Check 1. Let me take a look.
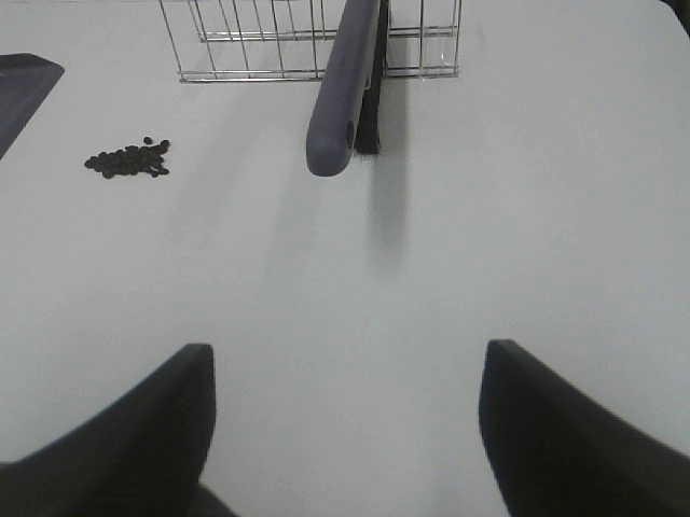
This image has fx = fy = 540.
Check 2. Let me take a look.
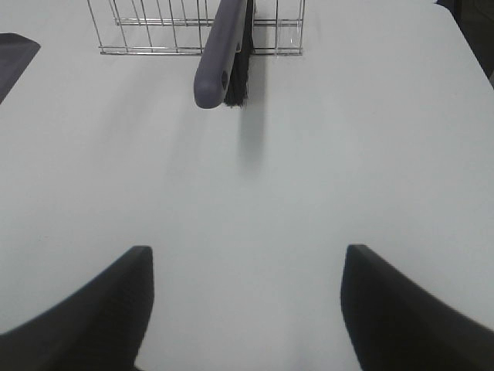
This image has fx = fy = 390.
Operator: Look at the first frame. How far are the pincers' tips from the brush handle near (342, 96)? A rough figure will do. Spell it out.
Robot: ten inches
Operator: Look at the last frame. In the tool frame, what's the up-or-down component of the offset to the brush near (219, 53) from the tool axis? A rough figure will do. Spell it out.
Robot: up by two inches
